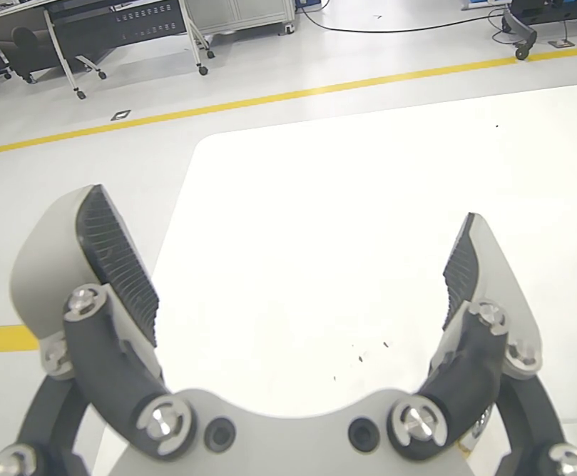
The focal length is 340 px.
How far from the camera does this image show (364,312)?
0.988 feet

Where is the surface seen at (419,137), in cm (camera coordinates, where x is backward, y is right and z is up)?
(-43.3, 17.3, 13.2)

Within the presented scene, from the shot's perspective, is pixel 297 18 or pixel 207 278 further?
pixel 297 18

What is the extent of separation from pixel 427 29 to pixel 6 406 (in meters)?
3.193

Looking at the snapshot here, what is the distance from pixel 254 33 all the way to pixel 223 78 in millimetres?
906

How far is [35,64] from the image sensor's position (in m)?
3.081

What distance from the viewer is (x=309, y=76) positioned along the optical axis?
223.5 cm

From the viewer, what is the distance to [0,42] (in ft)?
9.673

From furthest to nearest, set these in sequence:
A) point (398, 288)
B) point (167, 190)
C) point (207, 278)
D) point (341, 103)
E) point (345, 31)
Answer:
point (345, 31) → point (341, 103) → point (167, 190) → point (207, 278) → point (398, 288)

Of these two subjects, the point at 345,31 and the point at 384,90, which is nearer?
the point at 384,90

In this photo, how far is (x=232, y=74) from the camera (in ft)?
8.155

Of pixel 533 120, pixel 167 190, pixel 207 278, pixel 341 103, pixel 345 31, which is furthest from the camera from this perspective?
pixel 345 31

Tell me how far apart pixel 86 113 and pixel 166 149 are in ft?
3.659

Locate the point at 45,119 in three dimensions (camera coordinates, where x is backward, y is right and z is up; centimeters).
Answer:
(-262.5, -194.8, 93.6)

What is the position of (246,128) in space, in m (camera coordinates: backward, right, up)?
(-1.949, -0.246, 0.637)

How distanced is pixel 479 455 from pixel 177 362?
235 mm

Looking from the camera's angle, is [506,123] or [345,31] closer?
[506,123]

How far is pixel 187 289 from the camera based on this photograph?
0.351 m

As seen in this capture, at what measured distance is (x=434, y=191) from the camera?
0.370m

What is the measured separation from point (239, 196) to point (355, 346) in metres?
0.227

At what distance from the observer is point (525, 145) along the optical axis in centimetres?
39.0

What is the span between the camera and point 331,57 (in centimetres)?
236.7

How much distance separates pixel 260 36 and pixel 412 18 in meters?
1.343
